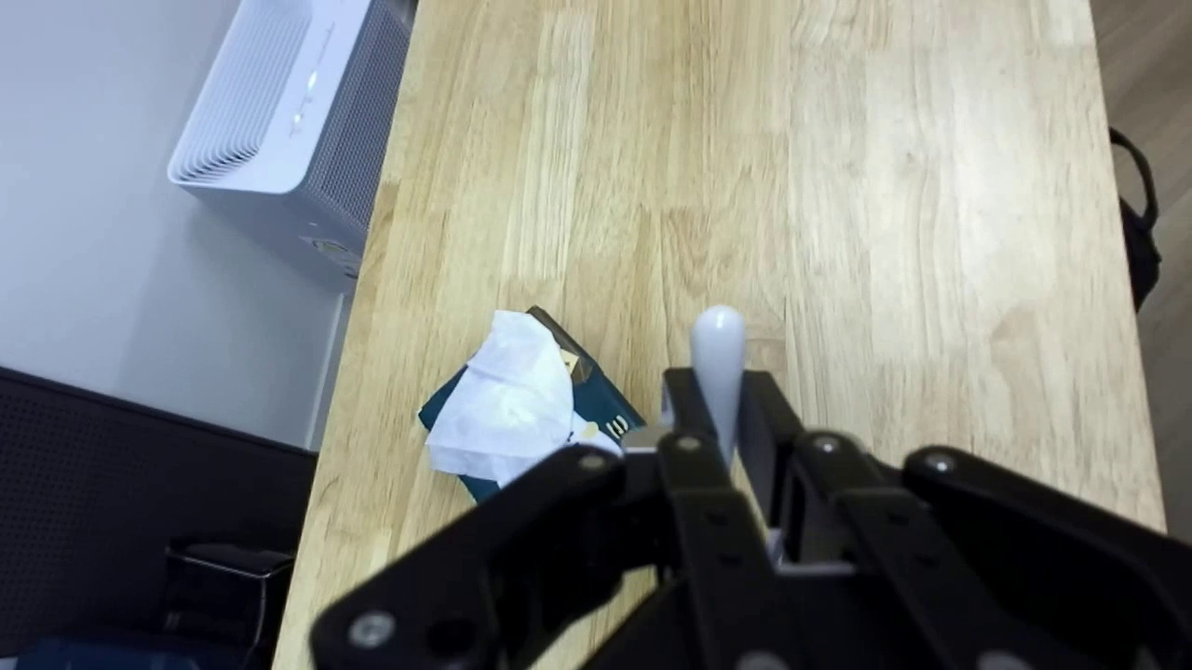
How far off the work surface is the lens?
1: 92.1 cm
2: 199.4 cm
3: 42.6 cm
3: 42.6 cm
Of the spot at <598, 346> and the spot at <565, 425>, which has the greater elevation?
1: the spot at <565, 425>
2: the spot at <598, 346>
1: the spot at <565, 425>
